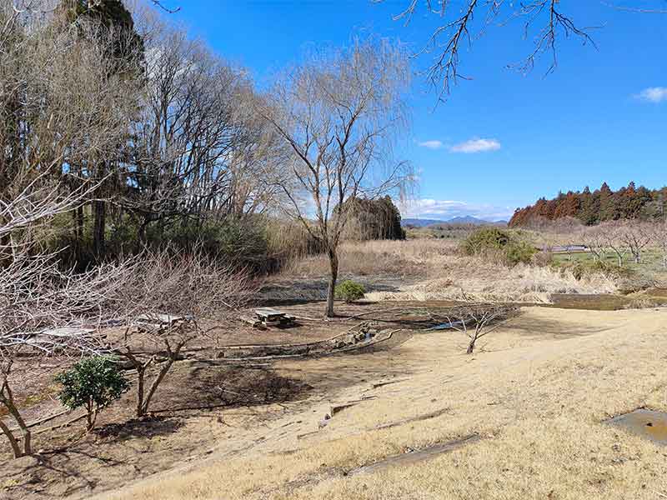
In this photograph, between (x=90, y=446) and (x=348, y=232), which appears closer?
(x=90, y=446)

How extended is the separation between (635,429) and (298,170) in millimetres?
11722

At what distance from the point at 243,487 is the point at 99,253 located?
46.1 feet

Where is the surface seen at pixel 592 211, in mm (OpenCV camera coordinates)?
(31691, -4746, 52344)

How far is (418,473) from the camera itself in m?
3.46

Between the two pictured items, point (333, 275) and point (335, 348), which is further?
point (333, 275)

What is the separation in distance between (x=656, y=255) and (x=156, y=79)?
1291 inches

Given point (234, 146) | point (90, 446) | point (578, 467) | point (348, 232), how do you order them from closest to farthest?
point (578, 467) → point (90, 446) → point (348, 232) → point (234, 146)

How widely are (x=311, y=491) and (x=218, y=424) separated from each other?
11.3 feet

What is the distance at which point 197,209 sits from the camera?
19469 mm

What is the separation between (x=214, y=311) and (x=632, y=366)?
6272 mm

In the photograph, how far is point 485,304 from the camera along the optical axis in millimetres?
17156

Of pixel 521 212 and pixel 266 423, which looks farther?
pixel 521 212

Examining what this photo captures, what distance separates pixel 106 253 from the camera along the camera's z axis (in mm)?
15523

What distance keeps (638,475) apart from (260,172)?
51.1ft

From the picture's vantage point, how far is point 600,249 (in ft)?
93.8

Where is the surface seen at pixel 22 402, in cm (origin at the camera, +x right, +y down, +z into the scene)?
(-518, 253, 711)

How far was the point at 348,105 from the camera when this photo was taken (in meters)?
13.4

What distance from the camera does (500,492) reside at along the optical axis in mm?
3145

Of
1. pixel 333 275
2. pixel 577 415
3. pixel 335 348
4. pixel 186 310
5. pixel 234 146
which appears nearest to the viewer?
pixel 577 415

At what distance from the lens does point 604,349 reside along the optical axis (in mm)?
7012

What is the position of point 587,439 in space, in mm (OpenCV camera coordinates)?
(2298, 1717, 3871)

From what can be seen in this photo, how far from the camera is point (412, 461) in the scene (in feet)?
12.2
